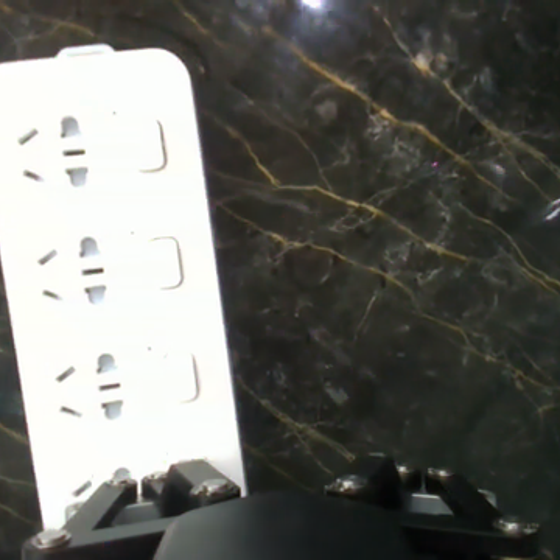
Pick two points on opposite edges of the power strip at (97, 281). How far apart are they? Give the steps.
True size ≈ 7.3 cm
Opposite edges: (8, 296), (215, 263)
Size in pixels = sqrt((215 - 8)^2 + (296 - 263)^2) = 210 px
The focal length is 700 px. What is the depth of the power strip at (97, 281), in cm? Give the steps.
Distance from the camera = focal length * true size / size in pixels = 700 * 7.3 / 210 = 24.3 cm
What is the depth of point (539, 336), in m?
0.298
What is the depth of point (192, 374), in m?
0.254
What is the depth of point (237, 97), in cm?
27.9
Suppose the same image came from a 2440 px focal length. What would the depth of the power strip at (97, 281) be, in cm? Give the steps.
Distance from the camera = focal length * true size / size in pixels = 2440 * 7.3 / 210 = 84.8 cm
